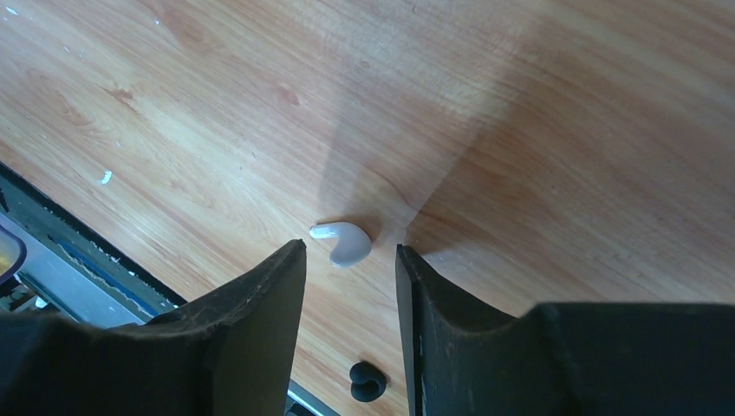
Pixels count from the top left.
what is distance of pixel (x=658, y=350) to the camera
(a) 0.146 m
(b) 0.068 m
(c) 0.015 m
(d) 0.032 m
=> d
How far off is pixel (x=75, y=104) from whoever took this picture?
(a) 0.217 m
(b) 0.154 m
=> a
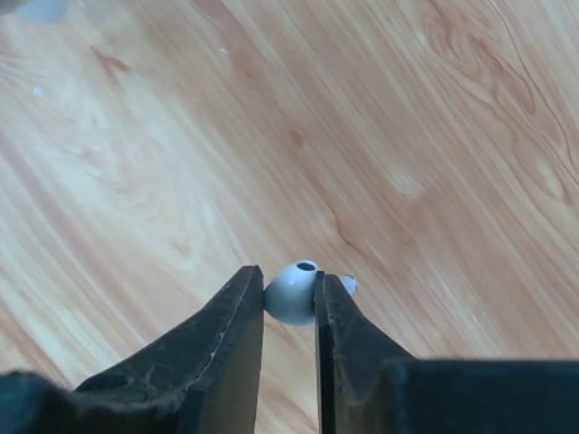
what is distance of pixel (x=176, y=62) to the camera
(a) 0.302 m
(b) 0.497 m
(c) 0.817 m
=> a
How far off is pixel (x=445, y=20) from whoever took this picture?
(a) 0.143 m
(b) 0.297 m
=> b
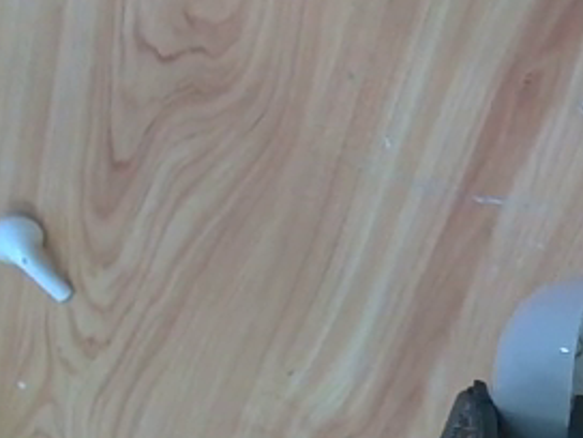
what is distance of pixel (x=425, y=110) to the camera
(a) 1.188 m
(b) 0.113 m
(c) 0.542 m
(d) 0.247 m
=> d
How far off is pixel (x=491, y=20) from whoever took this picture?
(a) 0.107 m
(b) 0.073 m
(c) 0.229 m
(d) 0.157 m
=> c
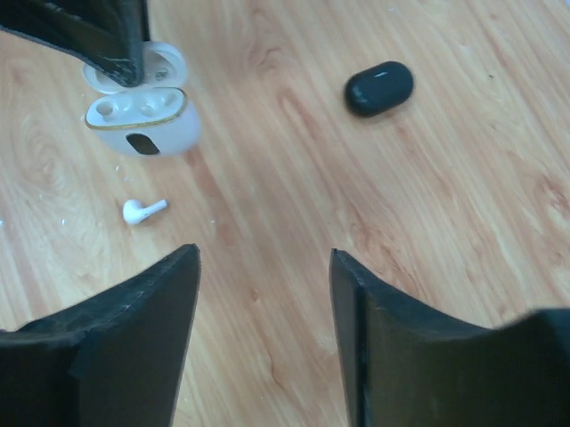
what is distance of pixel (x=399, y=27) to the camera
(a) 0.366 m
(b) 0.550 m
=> a
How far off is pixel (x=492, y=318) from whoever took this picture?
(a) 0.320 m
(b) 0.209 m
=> a
